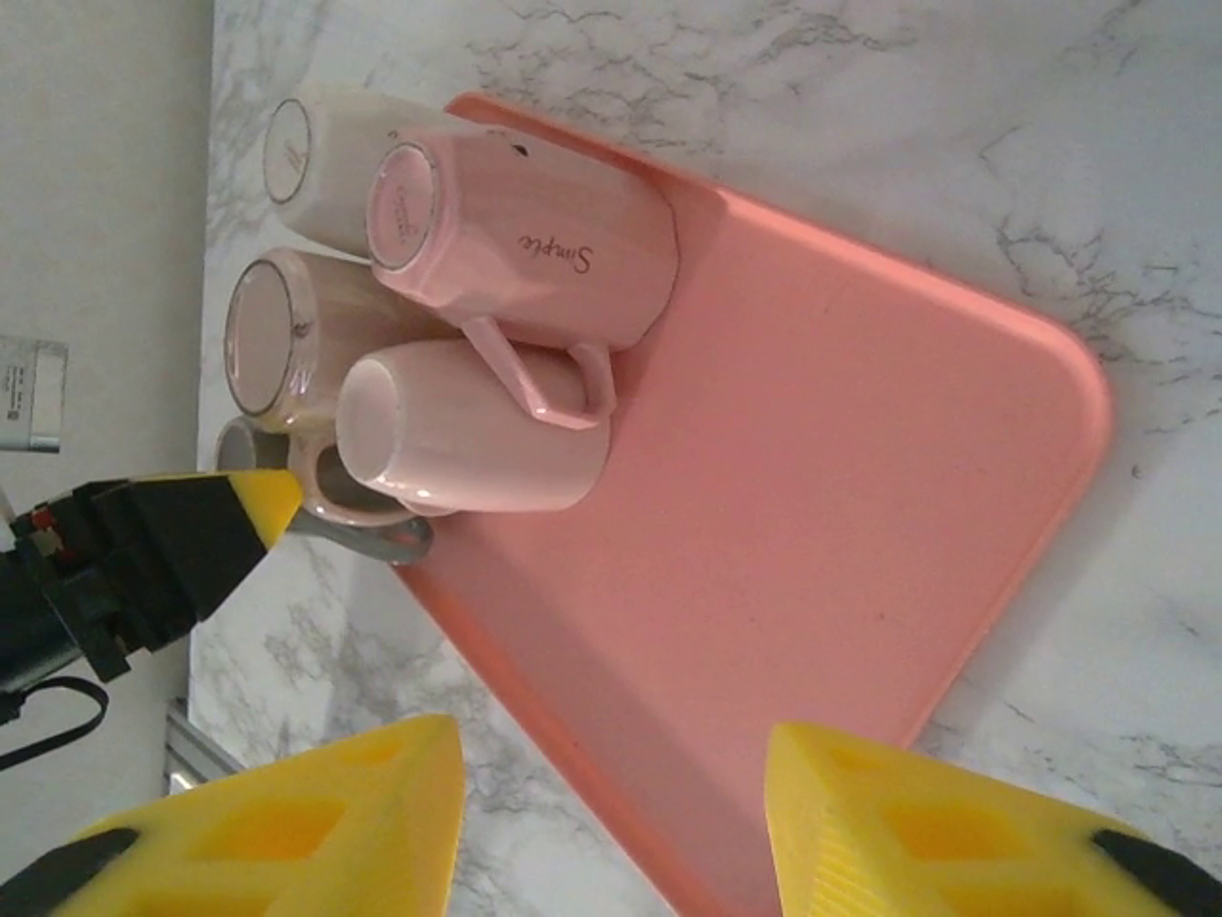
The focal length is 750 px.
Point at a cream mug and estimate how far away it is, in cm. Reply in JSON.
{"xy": [317, 146], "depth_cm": 31.9}
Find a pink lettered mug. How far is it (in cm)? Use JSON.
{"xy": [527, 239], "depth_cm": 27.1}
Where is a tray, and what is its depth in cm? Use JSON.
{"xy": [841, 537], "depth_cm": 27.5}
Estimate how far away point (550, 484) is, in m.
0.34
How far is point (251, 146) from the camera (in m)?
0.63
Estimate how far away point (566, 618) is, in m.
0.37
